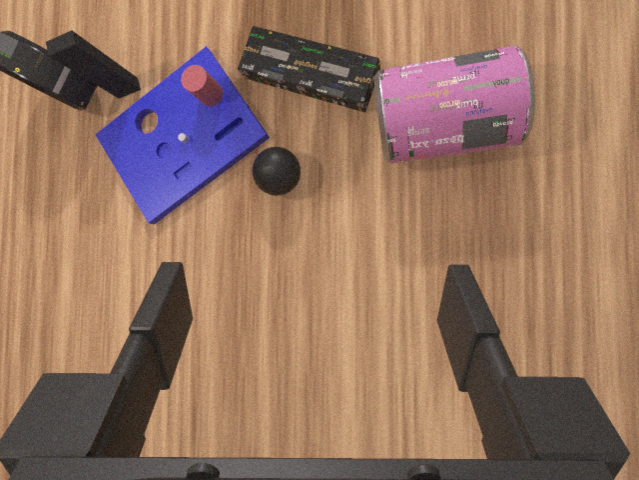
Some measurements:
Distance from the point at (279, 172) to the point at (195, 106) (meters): 0.122 metres
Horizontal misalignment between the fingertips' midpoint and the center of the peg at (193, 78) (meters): 0.232 metres
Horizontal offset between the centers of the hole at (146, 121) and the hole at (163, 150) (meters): 0.036 metres
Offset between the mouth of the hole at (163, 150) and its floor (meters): 0.004 metres
